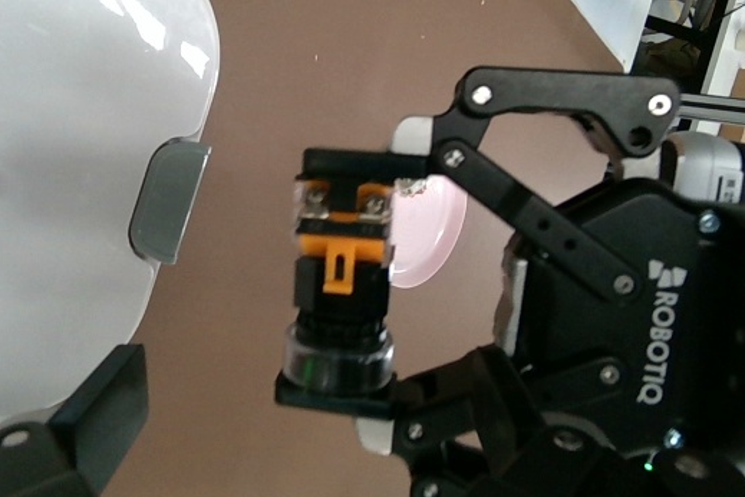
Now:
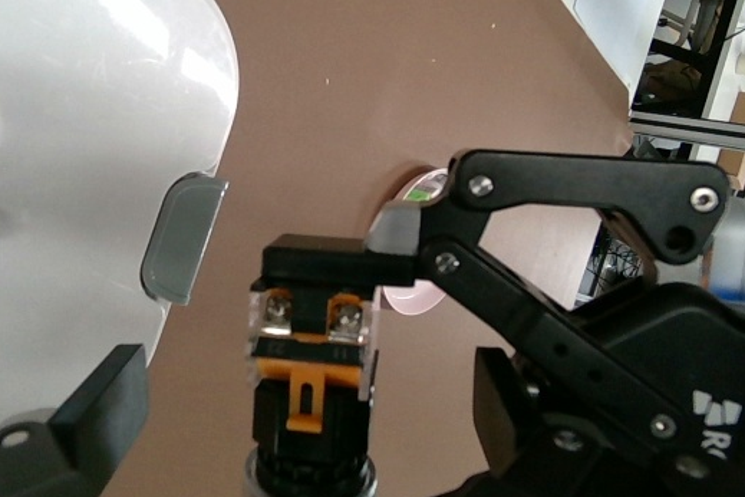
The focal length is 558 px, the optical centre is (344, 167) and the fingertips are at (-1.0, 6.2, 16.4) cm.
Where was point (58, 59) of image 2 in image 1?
[42, 27]
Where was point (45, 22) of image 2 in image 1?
out of view
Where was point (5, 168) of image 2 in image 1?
out of view
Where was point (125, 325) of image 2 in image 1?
[116, 283]
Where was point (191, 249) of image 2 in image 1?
[177, 210]
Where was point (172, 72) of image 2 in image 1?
[153, 40]
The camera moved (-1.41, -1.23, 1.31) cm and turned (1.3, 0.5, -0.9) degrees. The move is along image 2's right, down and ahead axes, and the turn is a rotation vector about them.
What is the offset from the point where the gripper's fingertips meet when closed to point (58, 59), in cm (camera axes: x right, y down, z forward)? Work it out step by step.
Match in image 1: (42, 27)
Lens distortion: small
Without the rotation = (42, 27) rotated by (-1.3, -0.5, 0.9) degrees = (40, 35)
Disparity in y = 35 - 59 = -24 px
Pixels from centre = 35 - 167 = -132 px
Depth = (focal length * move down - pixels from centre * move ahead) / disparity = (558 * (-1.23) - (-132) * 1.31) / (-24) = (-686.34 - (-172.92)) / (-24) = -513.42 / (-24) = 21.4 cm
Right of the camera = (x - centre x) * depth / focal length = (58 - 344) * 21.4 / 558 = -11.0 cm
Down from the camera = (y - centre y) * depth / focal length = (59 - 167) * 21.4 / 558 = -4.1 cm
Offset = (right, down, depth) - fingertips = (-11.0, -4.1, 21.4) - (-1.0, 6.2, 16.4) = (-10.0, -10.3, 5.0) cm
Between the fingers? no
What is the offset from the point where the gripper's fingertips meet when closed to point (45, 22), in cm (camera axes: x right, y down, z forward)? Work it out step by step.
Match in image 1: out of view, so can't triangulate
Depth: about 20.8 cm
Right of the camera: about -11.3 cm
Down from the camera: about -5.5 cm
Offset = (right, down, depth) - fingertips = (-11.3, -5.5, 20.8) - (-1.0, 6.2, 16.4) = (-10.3, -11.7, 4.4) cm
Between the fingers? no
